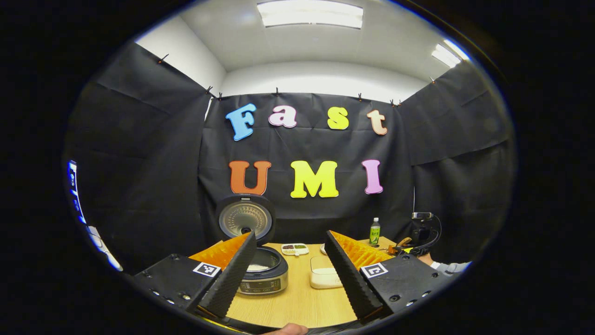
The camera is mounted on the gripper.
The distance from the camera to point (384, 133) is 104.8 cm.
The distance from the camera to point (230, 218) is 46.6 cm.
The distance from the camera to point (416, 217) is 82.4 cm.
The distance from the camera to point (355, 147) is 105.0 cm.
The distance from the camera to point (262, 107) is 110.8 cm.
The distance from the camera to point (271, 182) is 99.1 cm.
